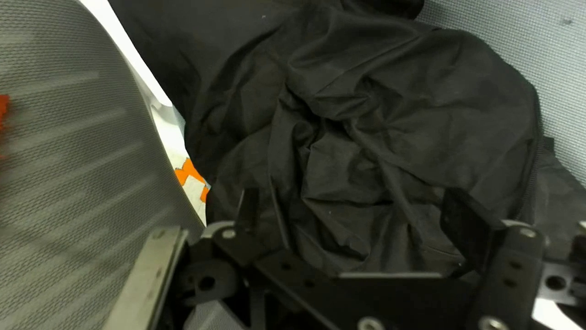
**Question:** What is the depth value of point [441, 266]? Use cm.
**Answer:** 27.8 centimeters

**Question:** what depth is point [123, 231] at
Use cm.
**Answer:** 28.5 centimeters

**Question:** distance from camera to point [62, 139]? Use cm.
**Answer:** 25.5 centimeters

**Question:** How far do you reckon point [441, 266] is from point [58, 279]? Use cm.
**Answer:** 28.7 centimeters

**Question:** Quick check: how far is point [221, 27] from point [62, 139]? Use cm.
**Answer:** 15.8 centimeters

